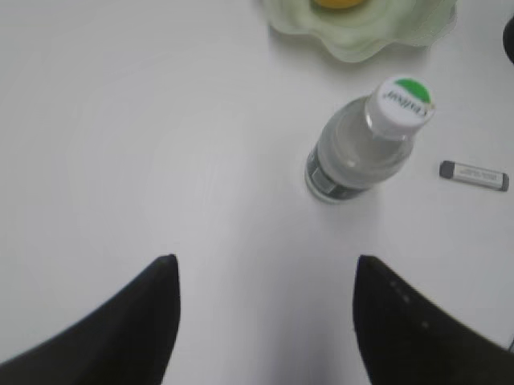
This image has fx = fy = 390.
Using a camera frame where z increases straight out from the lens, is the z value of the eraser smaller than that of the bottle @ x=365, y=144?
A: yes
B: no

B

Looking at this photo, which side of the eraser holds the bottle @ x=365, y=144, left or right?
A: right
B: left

B

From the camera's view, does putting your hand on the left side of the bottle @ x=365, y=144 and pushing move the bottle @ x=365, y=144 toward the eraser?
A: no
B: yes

B

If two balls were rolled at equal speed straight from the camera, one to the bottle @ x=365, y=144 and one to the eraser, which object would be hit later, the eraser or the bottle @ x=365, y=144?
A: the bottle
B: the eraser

B

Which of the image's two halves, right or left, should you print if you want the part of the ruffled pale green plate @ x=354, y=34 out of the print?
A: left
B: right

A

